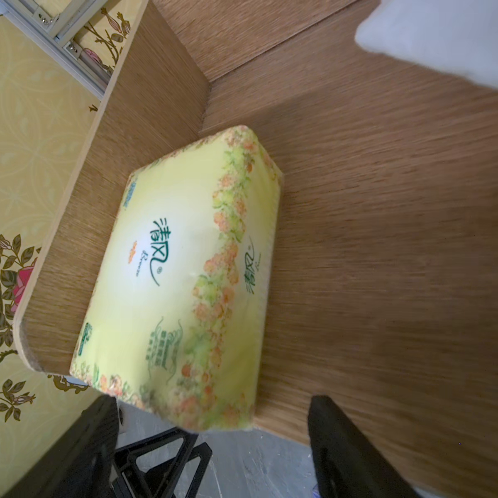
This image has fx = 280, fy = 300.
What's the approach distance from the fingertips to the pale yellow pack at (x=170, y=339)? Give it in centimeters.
2.0 cm.

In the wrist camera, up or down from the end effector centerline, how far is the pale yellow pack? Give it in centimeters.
Up: 1.0 cm.

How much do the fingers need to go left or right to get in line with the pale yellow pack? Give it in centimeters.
Left: 1.5 cm.

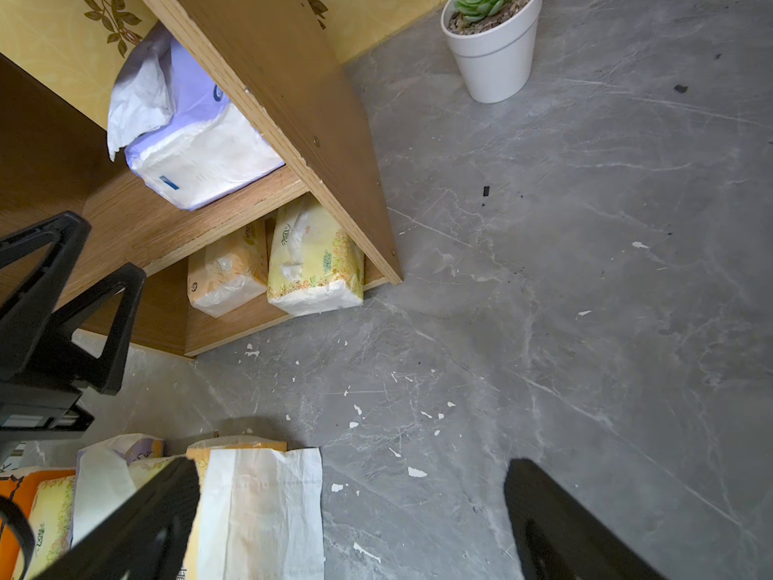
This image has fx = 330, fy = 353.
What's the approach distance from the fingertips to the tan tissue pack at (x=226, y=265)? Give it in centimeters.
28.6 cm.

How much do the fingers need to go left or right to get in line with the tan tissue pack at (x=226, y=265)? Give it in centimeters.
Left: 14.0 cm.

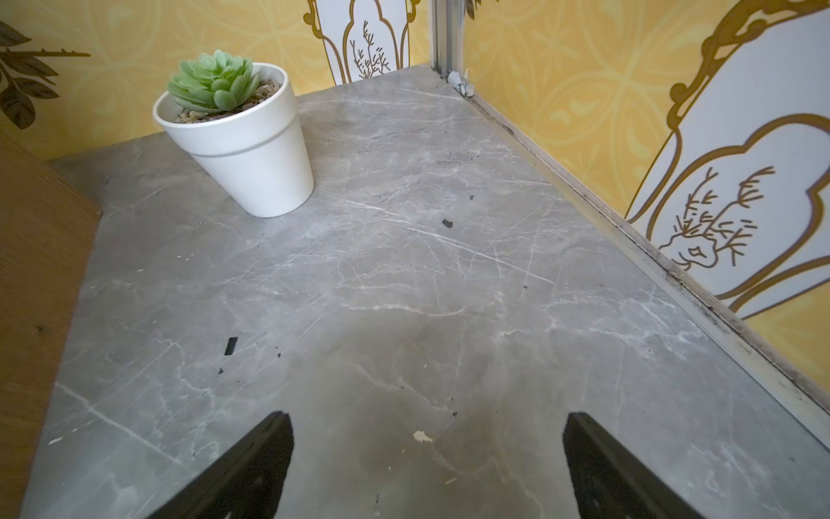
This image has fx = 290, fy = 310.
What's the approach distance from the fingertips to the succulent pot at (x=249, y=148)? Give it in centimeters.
15.6 cm.

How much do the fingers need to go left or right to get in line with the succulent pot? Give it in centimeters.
Left: 12.7 cm.

